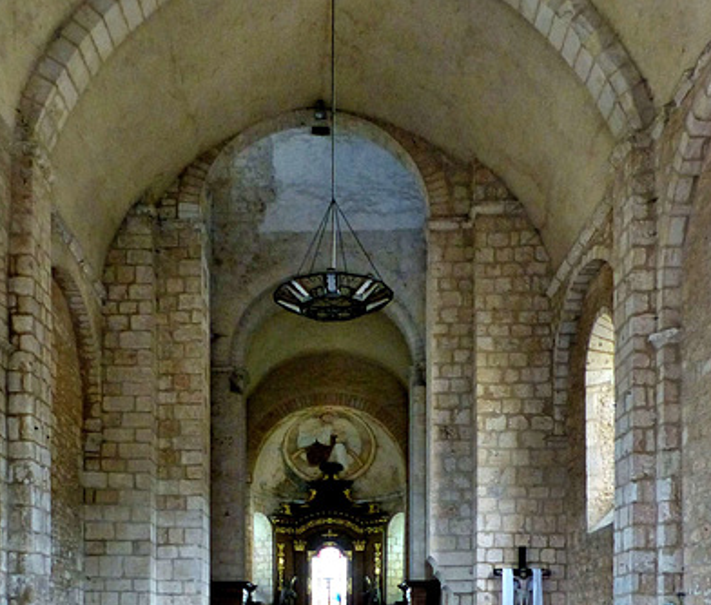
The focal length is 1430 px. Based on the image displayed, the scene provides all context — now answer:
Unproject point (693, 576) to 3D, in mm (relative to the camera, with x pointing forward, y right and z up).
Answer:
(12437, 2931, -2383)

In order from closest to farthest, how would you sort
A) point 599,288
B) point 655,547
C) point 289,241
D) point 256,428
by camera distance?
point 655,547, point 599,288, point 289,241, point 256,428

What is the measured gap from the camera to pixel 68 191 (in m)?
16.3

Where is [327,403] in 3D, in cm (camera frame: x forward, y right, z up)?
(3004, -59, -212)

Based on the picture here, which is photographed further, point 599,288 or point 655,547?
point 599,288

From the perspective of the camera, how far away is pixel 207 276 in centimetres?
2131

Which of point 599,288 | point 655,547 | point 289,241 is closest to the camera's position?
point 655,547

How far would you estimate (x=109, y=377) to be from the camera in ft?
62.9

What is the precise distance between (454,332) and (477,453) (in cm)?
183

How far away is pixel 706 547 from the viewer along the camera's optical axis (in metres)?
12.0

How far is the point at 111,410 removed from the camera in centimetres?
1909

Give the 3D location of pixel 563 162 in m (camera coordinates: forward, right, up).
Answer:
(16.80, 2.41, 1.63)

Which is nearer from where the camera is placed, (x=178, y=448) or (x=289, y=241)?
(x=178, y=448)

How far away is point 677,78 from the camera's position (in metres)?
13.1

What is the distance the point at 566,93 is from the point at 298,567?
64.9 ft

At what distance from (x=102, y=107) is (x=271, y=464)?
59.1 feet

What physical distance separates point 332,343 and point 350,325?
0.95 meters

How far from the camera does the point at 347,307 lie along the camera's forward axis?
17.6m

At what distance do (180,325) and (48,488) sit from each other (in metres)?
5.80

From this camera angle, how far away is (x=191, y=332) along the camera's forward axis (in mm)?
19965

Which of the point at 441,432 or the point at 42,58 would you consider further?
the point at 441,432

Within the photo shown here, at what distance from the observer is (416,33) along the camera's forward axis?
17.5m

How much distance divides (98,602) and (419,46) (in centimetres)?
836
